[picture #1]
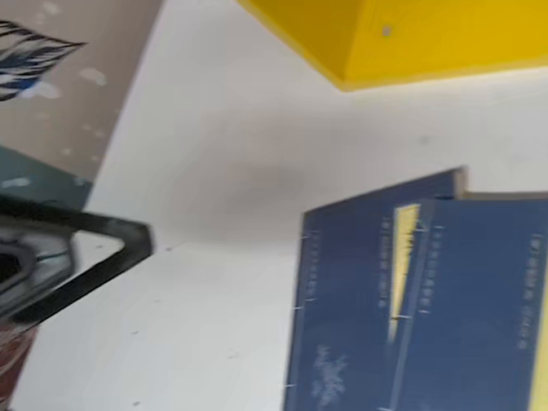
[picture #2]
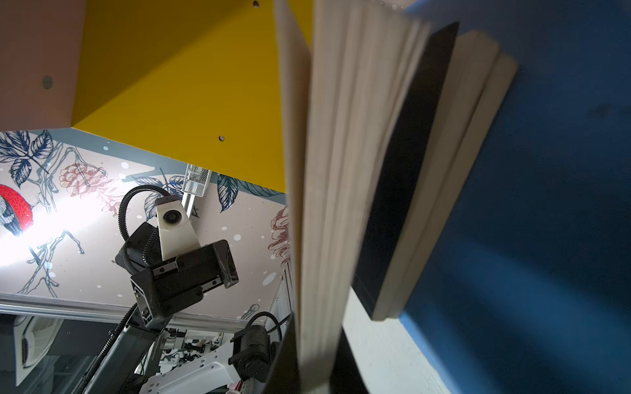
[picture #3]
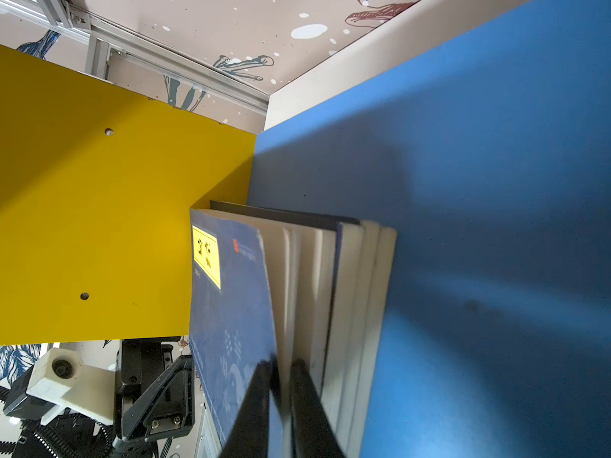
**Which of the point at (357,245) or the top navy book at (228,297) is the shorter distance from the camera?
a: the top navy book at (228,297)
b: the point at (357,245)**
b: the point at (357,245)

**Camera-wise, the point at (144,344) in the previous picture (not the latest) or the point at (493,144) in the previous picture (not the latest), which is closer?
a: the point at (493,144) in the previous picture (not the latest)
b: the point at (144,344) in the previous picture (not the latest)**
a: the point at (493,144) in the previous picture (not the latest)

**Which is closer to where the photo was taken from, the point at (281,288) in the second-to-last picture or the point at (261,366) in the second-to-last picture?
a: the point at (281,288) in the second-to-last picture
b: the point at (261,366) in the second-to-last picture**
b: the point at (261,366) in the second-to-last picture

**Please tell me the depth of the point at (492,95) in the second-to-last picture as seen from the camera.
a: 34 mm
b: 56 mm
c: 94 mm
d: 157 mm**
c: 94 mm

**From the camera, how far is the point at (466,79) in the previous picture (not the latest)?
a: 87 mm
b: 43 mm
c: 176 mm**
a: 87 mm

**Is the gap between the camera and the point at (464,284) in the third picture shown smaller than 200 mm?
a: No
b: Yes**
b: Yes

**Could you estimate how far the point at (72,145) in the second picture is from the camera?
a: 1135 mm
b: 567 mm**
b: 567 mm

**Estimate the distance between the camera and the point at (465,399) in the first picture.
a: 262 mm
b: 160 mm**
a: 262 mm

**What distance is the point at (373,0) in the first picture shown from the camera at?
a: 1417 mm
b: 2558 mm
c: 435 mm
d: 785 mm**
c: 435 mm

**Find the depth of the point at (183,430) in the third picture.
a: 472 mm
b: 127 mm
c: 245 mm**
c: 245 mm

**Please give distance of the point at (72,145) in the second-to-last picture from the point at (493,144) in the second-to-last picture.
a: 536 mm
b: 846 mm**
b: 846 mm

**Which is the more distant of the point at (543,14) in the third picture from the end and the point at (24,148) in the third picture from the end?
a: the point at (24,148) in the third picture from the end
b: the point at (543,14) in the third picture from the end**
a: the point at (24,148) in the third picture from the end

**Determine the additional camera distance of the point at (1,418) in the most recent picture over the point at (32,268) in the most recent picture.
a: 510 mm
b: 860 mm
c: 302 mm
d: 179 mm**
c: 302 mm

